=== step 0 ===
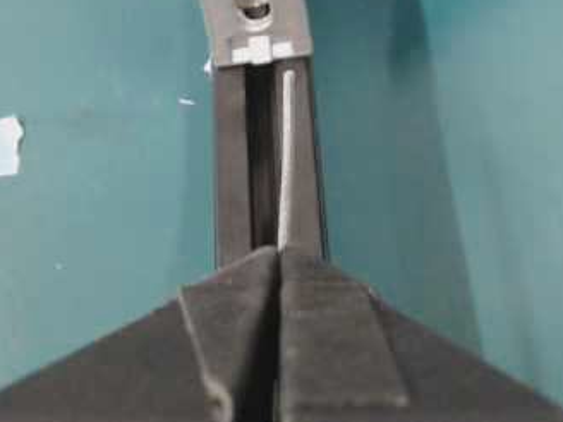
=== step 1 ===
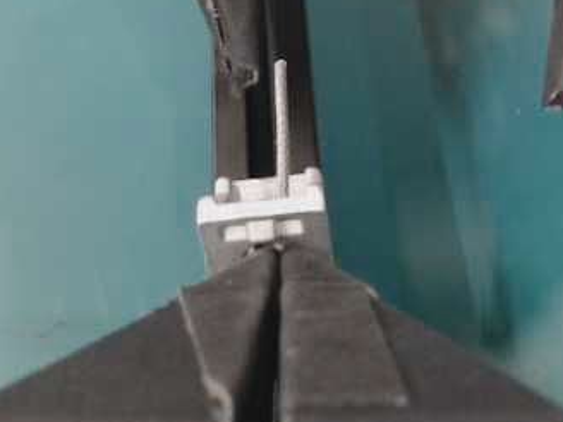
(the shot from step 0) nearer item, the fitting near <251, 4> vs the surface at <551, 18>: the fitting near <251, 4>
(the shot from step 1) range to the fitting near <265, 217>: 17.1 cm
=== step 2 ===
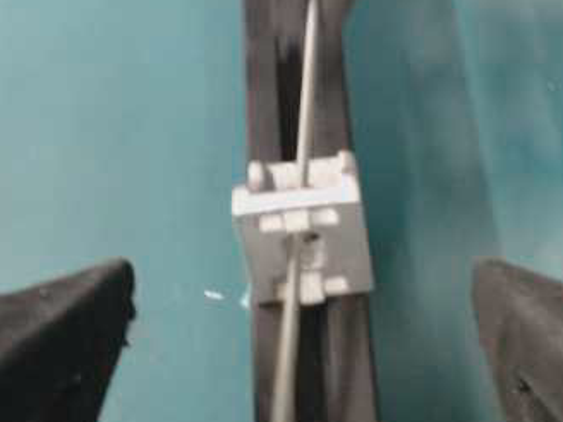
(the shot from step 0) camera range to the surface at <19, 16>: 29.9 cm
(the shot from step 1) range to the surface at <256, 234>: 17.4 cm
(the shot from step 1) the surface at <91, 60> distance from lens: 27.8 cm
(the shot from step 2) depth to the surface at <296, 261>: 17.5 cm
